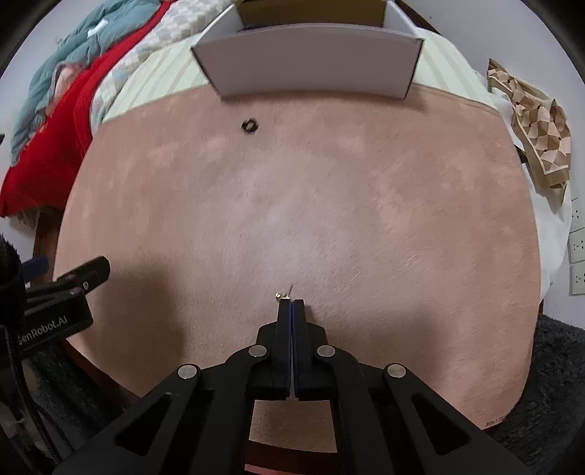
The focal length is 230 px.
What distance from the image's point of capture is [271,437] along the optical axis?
11.5 cm

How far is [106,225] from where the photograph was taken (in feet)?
0.56

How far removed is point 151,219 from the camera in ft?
0.53

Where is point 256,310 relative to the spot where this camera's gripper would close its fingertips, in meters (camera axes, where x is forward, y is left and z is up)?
(0.007, 0.022, -0.002)

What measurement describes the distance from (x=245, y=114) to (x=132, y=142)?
144mm

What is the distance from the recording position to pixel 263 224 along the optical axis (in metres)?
0.15

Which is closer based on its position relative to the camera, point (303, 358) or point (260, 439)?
point (303, 358)

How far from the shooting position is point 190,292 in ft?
0.47

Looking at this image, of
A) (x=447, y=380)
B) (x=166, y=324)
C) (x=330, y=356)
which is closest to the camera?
(x=330, y=356)

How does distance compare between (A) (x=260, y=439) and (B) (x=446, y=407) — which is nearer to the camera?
(B) (x=446, y=407)

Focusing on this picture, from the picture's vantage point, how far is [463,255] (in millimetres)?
123

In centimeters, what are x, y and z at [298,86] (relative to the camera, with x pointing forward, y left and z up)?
(17.0, -0.7, 15.0)

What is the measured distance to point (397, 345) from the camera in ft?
0.39

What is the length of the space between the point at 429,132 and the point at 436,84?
0.09 meters

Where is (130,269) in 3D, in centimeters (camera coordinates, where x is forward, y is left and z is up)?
(15.6, 13.7, -1.8)

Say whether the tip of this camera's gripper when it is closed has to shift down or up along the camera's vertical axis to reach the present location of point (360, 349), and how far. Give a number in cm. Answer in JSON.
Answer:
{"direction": "down", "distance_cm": 2.5}

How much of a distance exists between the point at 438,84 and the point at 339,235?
0.696 feet

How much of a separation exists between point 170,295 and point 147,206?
8.3 cm

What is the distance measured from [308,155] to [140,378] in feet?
0.75

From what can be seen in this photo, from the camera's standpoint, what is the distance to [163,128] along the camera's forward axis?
7.33 inches

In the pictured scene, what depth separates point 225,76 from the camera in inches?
6.41

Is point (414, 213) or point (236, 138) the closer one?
point (414, 213)

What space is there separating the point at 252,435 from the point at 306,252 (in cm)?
13.7

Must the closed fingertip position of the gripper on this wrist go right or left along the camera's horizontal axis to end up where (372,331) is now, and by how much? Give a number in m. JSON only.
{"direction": "right", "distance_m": 0.048}

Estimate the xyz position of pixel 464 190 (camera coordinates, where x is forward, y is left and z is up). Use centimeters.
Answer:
(13.1, -13.3, 4.4)

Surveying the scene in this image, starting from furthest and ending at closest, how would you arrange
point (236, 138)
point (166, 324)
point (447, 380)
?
1. point (236, 138)
2. point (166, 324)
3. point (447, 380)

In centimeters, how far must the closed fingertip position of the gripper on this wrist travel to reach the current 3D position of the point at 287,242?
4.2
